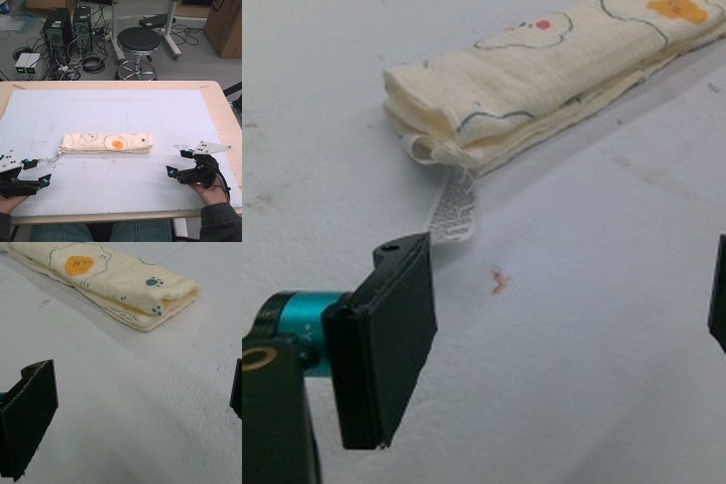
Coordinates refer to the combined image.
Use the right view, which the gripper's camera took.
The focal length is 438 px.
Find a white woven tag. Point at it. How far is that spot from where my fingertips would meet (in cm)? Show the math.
Where the fingertips would meet: pixel (570, 267), depth ≈ 11.2 cm
White woven tag: pixel (453, 206), depth ≈ 18.6 cm
Forward = object depth - fingertip depth = 18.6 - 11.2 = 7.4 cm
Right of the fingertips ≈ -4.3 cm
Down from the fingertips ≈ -2.1 cm
Total distance = sqrt(forward^2 + right^2 + down^2) = sqrt(7.4^2 + (-4.3)^2 + (-2.1)^2) = 8.8 cm
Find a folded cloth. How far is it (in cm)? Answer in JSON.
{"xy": [547, 77], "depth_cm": 20.9}
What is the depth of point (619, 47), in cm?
23.3
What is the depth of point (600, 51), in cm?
22.7
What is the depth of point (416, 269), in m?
0.090
